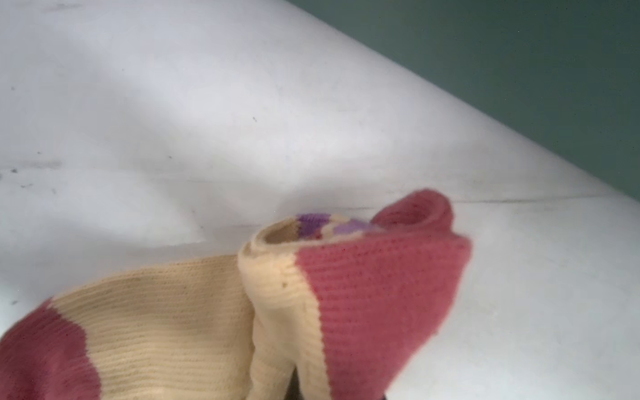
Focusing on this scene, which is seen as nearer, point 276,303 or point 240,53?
point 276,303

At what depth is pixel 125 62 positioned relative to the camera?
0.11m

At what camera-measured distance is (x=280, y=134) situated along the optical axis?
11.1cm

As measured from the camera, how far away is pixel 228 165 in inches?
4.40

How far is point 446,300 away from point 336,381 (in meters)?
0.03

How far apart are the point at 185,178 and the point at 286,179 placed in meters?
0.04

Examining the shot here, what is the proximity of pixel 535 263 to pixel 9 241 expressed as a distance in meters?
0.20

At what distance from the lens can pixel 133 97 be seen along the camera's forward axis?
11.1 cm

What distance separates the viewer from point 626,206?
0.11m

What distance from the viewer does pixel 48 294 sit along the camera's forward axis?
11.4 centimetres

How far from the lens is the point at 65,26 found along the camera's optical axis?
0.11 meters

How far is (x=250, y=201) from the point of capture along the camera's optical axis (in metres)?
0.11

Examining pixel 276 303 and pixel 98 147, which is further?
pixel 98 147

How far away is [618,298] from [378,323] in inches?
4.73

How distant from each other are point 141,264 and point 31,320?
3.6 centimetres

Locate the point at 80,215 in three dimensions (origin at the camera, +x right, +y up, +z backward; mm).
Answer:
(-86, -5, -112)

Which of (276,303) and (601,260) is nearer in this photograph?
(276,303)

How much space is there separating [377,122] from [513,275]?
0.08 m

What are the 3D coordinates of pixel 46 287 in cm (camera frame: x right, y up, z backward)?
(-10.0, -3.0, -11.4)

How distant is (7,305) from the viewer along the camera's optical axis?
114 millimetres

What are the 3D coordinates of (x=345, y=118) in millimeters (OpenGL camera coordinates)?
(10, 28, -111)
